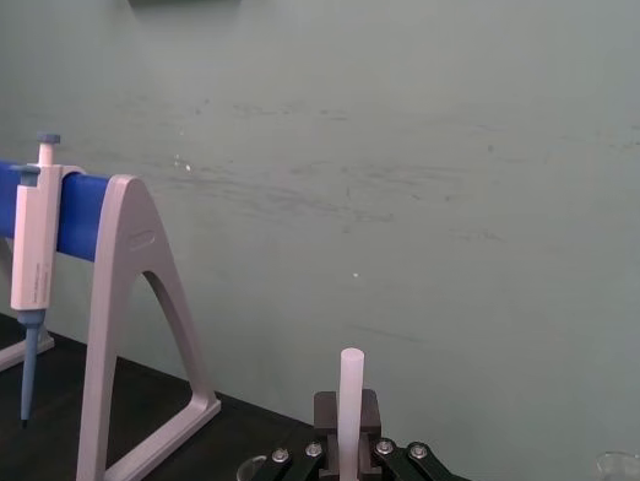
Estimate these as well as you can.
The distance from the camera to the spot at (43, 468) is 0.446 metres.
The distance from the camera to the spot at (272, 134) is 0.727 metres.
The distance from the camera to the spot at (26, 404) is 0.411 metres.
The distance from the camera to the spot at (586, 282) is 0.587 metres.
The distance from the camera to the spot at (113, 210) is 0.369 metres.
